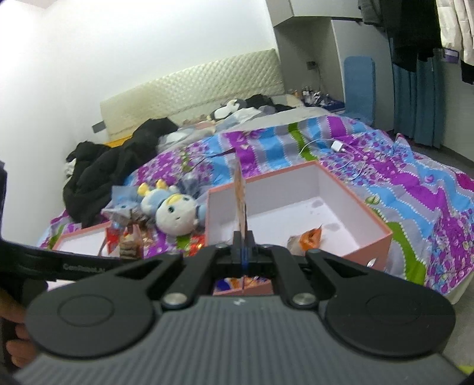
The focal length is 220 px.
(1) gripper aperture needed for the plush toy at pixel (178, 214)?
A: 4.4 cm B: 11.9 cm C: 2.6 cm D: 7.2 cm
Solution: B
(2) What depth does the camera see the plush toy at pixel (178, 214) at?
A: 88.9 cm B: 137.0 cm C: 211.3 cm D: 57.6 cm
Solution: D
